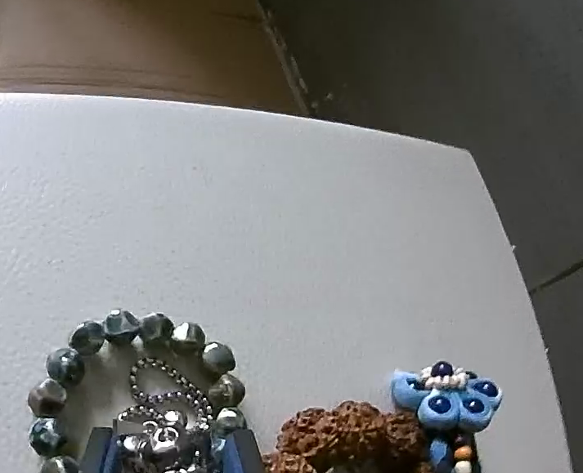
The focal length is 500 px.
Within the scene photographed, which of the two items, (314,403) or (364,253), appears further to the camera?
(364,253)

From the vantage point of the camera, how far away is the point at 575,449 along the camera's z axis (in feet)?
1.657

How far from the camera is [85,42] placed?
0.781 m

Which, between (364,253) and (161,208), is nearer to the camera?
(161,208)

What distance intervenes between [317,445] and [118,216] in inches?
3.46

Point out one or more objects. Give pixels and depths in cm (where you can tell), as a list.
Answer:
- grey-green bead bracelet [63, 365]
- brown seed-bead bracelet [346, 430]
- metal pendant [170, 458]: 11.2 cm
- blue woven bracelet [452, 401]

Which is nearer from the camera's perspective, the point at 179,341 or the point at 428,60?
the point at 179,341

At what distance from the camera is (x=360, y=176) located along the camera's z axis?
0.693 feet

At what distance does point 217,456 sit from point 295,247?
81 millimetres

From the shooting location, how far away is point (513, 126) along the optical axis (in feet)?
1.991

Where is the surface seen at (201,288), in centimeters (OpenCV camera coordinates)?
(-2.7, 1.6, 14.9)

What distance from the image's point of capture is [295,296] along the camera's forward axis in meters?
0.165

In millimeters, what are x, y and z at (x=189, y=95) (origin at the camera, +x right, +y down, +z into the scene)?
(-164, -245, 829)

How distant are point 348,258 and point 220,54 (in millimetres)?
838

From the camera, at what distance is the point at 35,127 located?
0.145 m

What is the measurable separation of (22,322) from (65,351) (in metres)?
0.015

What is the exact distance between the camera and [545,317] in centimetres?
56.6

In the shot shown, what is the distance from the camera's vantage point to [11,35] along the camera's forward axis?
713 millimetres
